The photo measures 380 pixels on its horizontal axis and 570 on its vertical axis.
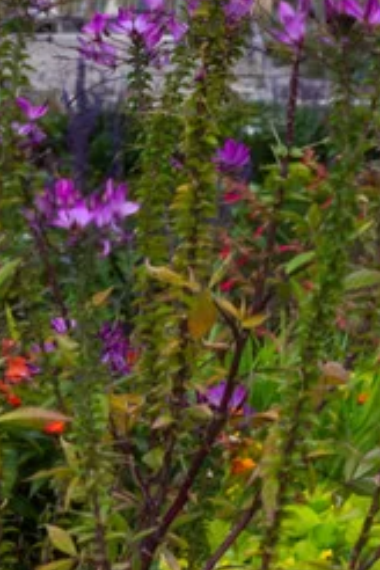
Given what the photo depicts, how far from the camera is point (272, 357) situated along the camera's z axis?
4772mm

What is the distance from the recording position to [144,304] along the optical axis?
247cm

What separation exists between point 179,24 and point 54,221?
34 cm

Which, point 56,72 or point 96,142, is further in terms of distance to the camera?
point 56,72

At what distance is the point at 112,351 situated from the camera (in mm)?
3443

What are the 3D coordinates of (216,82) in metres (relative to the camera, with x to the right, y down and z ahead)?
(0.03, -0.26, 2.34)

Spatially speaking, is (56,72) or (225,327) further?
(56,72)

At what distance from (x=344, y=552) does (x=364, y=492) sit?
171cm

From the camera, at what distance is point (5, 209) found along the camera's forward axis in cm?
239

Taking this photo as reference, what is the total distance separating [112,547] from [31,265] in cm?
44

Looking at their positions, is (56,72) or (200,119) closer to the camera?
(200,119)

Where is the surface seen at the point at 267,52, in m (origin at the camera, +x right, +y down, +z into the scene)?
(0.10, -0.31, 2.40)

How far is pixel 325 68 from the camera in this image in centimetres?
226

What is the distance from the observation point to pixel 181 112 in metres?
2.37

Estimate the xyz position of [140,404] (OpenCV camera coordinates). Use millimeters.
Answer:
(-64, 154, 2409)

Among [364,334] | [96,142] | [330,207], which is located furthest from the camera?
[96,142]

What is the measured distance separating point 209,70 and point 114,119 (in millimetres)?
7582

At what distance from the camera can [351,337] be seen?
2.89 m

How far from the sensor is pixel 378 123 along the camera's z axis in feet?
7.66

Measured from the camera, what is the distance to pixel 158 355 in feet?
7.94

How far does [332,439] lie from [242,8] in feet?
1.92

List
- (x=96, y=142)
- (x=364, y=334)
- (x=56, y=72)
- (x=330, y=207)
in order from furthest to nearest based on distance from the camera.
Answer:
1. (x=56, y=72)
2. (x=96, y=142)
3. (x=364, y=334)
4. (x=330, y=207)

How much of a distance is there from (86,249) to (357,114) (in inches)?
19.8
